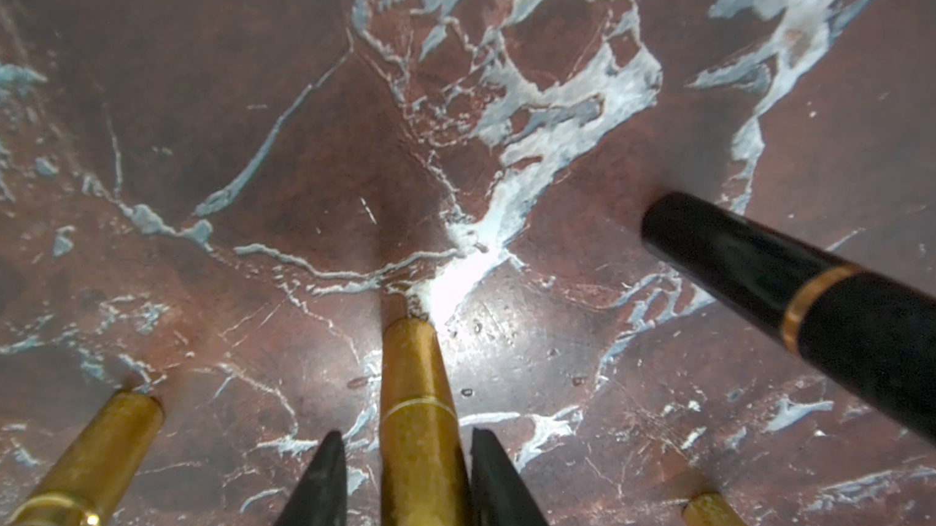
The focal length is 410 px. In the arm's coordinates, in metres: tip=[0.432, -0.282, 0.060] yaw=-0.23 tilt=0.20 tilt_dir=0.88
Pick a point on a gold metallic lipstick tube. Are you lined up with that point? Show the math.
Gold metallic lipstick tube: at (420, 485)
Spot straight below the gripper: (408, 447)
Gap right in the image ~ 0.002 m
Gap up in the image ~ 0.007 m (measured in the arm's xy plane; from this camera angle, the point appears below the landing spot)
Image right, in the arm's axes = (cos(yaw), sin(yaw)) = (cos(-0.23), sin(-0.23)) = (0.974, -0.228)
Image up, in the arm's axes = (-sin(yaw), cos(yaw)) = (0.228, 0.974)
Move = gap right * image right + gap up * image up = 0.002 * (0.974, -0.228) + 0.007 * (0.228, 0.974) = (0.004, 0.006) m
New position = tip + move = (0.432, -0.282) + (0.004, 0.006) = (0.436, -0.276) m
Distance to move = sqrt(0.004**2 + 0.006**2) = 0.007 m
Lined up (within 0.02 m)? 0.007 < 0.02, so yes
